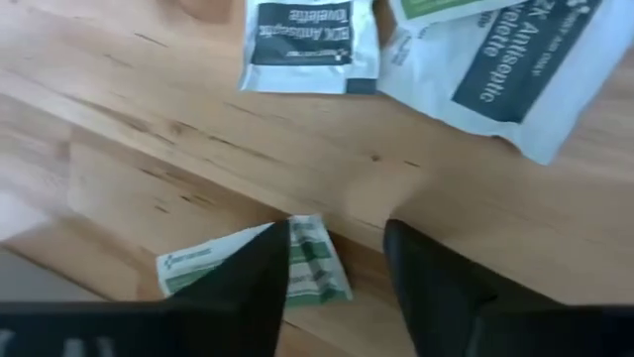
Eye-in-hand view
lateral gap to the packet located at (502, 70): right by 1.4 inches
